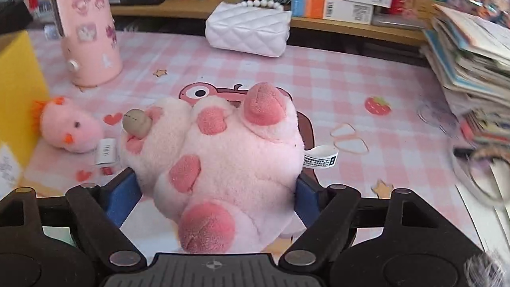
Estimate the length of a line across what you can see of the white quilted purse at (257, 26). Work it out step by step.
True span: about 12.1 cm
Endpoints: (207, 18), (289, 32)
Span in pixels = sqrt((289 - 207)^2 + (32 - 18)^2) = 83 px
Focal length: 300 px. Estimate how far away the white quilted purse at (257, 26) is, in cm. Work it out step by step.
Distance from the camera = focal length * true span / span in pixels = 300 * 12.1 / 83 = 43.7 cm
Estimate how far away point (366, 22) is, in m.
0.45
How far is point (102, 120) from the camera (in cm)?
34.1
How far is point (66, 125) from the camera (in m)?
0.28
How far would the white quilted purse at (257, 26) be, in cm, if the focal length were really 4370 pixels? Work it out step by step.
Distance from the camera = focal length * true span / span in pixels = 4370 * 12.1 / 83 = 637.1 cm
